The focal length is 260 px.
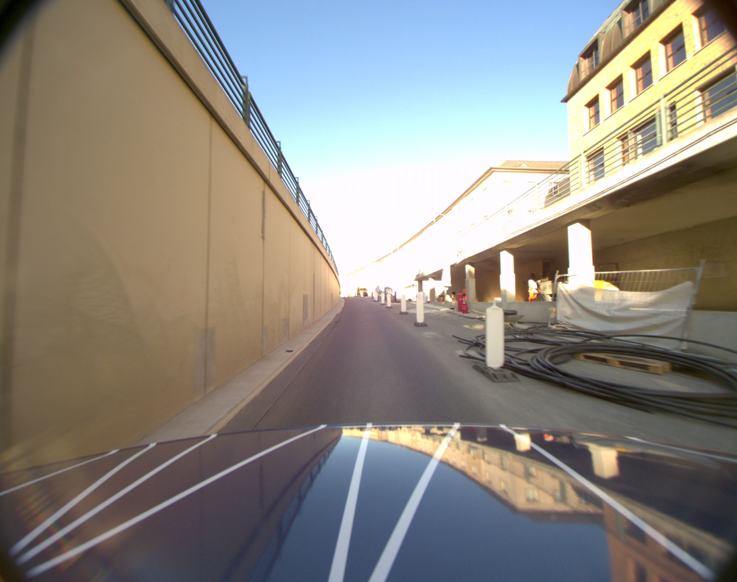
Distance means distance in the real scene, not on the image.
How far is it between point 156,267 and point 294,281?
555cm

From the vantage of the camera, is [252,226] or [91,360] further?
[252,226]

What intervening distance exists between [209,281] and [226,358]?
1.32m

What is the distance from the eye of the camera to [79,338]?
6.75 ft

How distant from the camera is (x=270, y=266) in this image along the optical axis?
20.2ft

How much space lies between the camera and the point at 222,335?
13.4ft

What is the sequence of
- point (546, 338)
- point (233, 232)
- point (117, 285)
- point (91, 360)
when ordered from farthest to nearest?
point (546, 338) → point (233, 232) → point (117, 285) → point (91, 360)

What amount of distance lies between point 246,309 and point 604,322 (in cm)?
901

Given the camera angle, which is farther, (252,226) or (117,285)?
(252,226)

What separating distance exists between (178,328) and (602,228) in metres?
12.2

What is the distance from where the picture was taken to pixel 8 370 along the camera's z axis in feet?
5.39

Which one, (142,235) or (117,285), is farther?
(142,235)

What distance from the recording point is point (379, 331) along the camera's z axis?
10.2m

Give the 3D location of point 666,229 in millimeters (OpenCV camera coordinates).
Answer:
(10191, -2226, 8909)

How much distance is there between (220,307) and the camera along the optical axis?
4.04 m

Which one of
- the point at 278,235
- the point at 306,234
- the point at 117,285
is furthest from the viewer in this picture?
the point at 306,234

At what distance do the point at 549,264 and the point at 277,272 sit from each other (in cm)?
1676

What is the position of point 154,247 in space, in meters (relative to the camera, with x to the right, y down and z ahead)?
(-2.32, -0.49, 2.79)

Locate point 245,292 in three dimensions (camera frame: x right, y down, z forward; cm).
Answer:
(-234, -3, 486)

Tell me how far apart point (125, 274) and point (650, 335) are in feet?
31.1

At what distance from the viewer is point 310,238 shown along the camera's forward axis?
10.3 meters

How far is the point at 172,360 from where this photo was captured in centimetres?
305

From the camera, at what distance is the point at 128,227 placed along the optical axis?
2496mm
